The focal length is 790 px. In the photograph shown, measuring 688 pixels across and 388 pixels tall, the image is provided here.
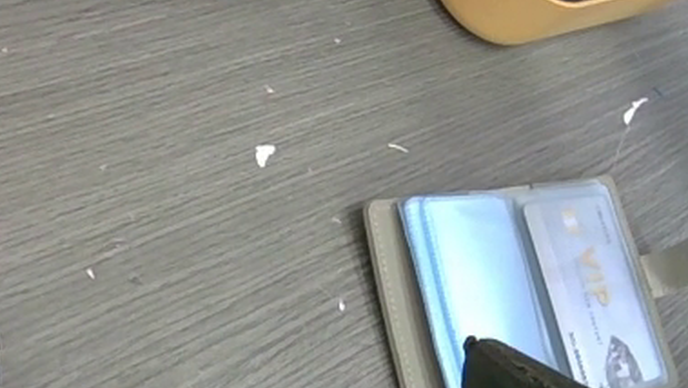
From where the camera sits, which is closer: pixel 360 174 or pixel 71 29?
pixel 71 29

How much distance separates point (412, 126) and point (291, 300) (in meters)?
0.10

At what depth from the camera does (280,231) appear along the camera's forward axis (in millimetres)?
285

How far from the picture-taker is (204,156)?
276 millimetres

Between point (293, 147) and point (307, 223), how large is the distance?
30mm

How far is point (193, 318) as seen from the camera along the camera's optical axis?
253 mm

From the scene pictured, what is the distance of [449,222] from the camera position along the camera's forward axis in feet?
1.02

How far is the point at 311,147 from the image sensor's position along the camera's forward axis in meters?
0.31

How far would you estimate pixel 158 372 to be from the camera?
24.0 centimetres

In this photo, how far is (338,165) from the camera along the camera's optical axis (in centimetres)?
31.1

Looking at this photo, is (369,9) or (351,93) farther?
(369,9)

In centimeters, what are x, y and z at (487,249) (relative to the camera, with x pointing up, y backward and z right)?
(-2.3, -32.1, 5.6)

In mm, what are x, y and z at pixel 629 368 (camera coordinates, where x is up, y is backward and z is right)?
(-76, -352, 122)

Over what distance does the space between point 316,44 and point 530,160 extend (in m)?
0.12

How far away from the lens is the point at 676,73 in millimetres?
472

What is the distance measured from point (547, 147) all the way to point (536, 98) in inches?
0.98

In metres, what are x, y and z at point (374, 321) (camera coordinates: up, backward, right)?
(-0.048, -0.296, 0.011)

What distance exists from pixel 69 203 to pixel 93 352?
4.8cm

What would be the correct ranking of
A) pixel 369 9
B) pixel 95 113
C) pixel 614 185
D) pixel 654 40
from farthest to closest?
pixel 654 40, pixel 614 185, pixel 369 9, pixel 95 113

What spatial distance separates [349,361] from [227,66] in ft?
0.39

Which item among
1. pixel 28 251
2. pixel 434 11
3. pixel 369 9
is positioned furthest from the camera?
pixel 434 11

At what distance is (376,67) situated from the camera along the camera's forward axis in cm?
33.9

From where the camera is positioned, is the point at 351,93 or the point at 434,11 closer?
the point at 351,93
